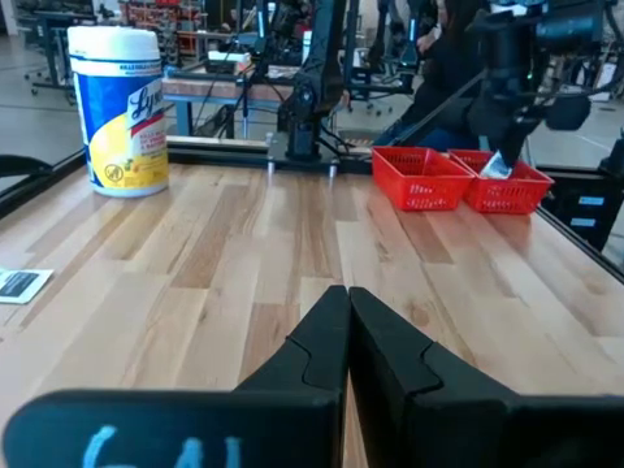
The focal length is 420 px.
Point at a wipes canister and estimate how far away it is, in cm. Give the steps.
Pixel: (113, 52)
Edges: (112, 28), (127, 196)
Size in the image = sqrt((127 - 112)**2 + (196 - 28)**2) = 169 px
Actual size ~ 21.0 cm
Depth = focal length * actual size / size in the image = 420 * 21.0 / 169 = 52.2 cm
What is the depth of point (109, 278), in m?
0.41
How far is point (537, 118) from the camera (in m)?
0.54
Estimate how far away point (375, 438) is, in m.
0.08
